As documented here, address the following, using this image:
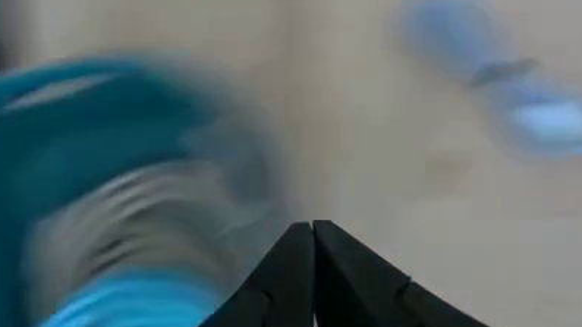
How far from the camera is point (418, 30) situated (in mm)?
259

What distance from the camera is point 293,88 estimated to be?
271mm

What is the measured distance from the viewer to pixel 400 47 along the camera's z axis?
0.261m

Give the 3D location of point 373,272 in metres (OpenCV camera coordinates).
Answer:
(0.013, 0.018, 0.078)

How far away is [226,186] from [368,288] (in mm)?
212

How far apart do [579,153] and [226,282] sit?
0.680 feet

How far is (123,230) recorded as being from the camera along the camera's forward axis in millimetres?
271

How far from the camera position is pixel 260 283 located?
0.240 ft

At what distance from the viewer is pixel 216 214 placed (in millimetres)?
278

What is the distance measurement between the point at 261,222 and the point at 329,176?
0.158ft

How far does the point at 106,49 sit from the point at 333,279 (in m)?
0.248

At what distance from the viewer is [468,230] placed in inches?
10.78

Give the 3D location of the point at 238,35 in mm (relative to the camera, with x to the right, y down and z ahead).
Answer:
(-31, -73, 270)

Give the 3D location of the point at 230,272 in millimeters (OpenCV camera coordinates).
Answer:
(-36, 64, 280)

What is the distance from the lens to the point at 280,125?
276 millimetres

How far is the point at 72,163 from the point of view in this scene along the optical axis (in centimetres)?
26.7

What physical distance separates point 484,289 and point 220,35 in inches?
8.27

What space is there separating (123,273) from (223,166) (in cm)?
8.4
